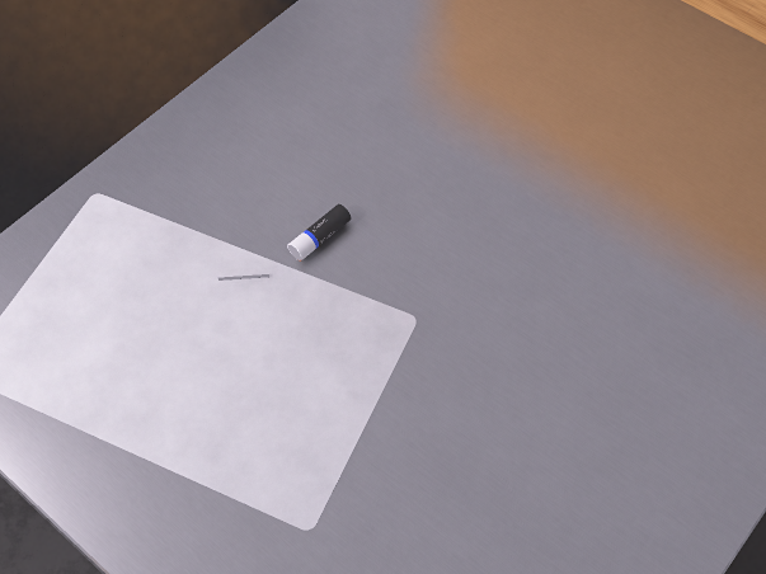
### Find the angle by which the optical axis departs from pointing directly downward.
32°

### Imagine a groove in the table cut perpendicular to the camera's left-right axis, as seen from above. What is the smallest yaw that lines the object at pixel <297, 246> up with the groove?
43°

